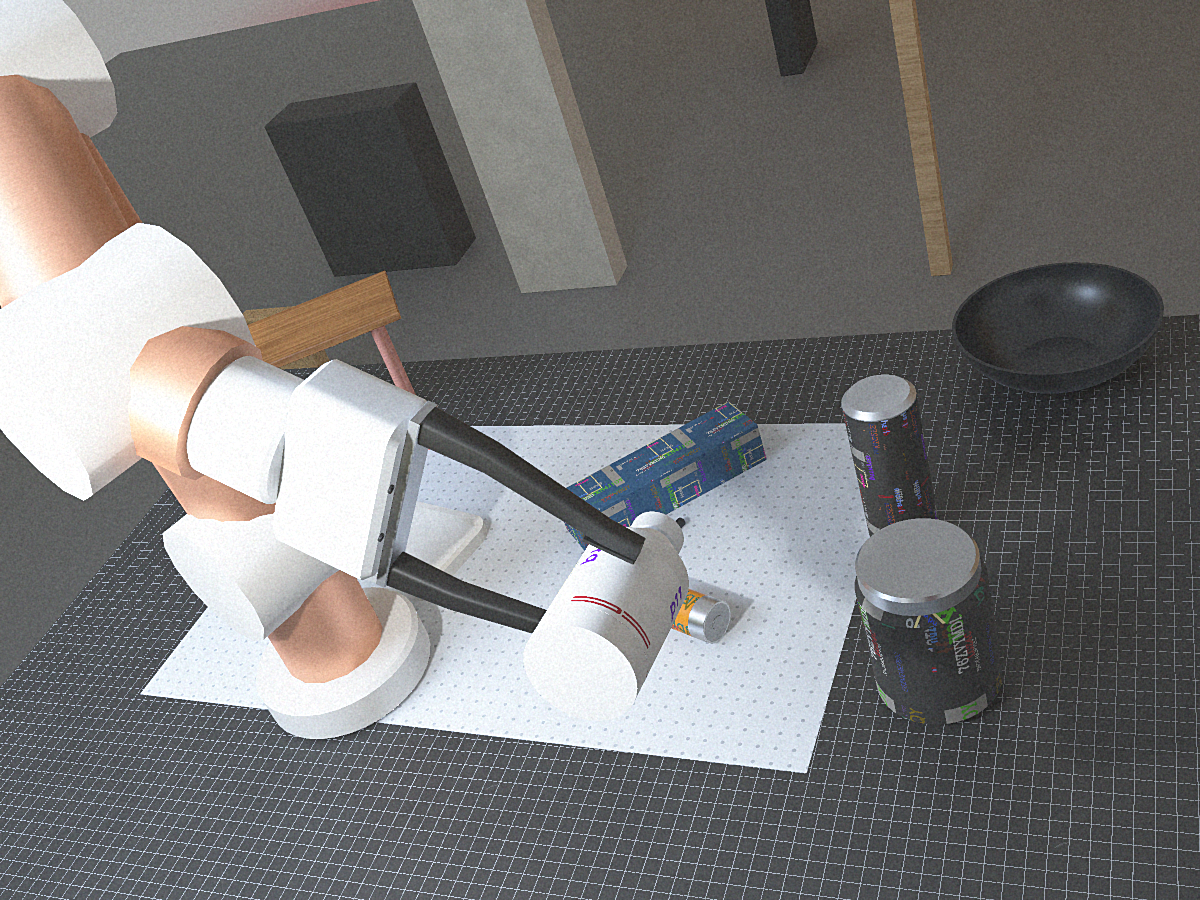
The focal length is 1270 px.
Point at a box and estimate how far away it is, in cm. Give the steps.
Position in the image: (674, 468)
Edges: (653, 441), (686, 502)
Span in pixels = √((686 - 653)² + (502 - 441)²) = 69 px
True span ≈ 6.1 cm
Distance from the camera = focal length × true span / span in pixels = 1270 × 6.1 / 69 = 112.3 cm
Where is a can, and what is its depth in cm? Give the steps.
Position in the image: (888, 451)
Edges: (853, 460), (924, 444)
Span in pixels = √((924 - 853)² + (460 - 444)²) = 73 px
True span ≈ 5.1 cm
Distance from the camera = focal length × true span / span in pixels = 1270 × 5.1 / 73 = 88.7 cm
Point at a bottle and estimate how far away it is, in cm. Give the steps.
Position in the image: (609, 624)
Edges: (562, 587), (665, 638)
Span in pixels = √((665 - 562)² + (638 - 587)²) = 115 px
True span ≈ 5.6 cm
Distance from the camera = focal length × true span / span in pixels = 1270 × 5.6 / 115 = 61.8 cm
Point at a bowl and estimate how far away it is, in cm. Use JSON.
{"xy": [1058, 326], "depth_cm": 112.0}
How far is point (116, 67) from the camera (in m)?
6.402
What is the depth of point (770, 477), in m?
1.078
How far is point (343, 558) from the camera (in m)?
0.674
